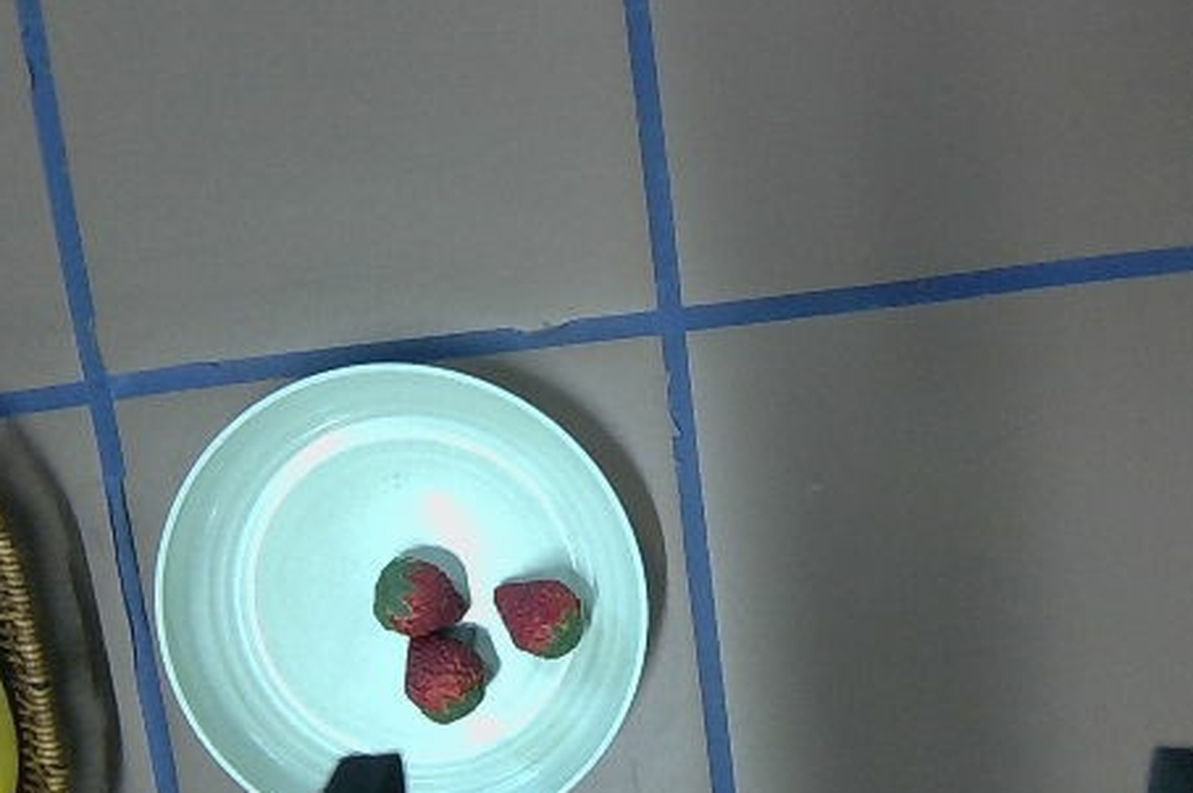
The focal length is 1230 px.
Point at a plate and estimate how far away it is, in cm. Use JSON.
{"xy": [363, 466], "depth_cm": 49.7}
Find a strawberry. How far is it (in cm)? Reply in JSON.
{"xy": [545, 618], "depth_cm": 47.9}
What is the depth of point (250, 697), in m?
0.509
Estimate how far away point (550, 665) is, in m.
0.505
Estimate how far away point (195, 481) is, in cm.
48.4
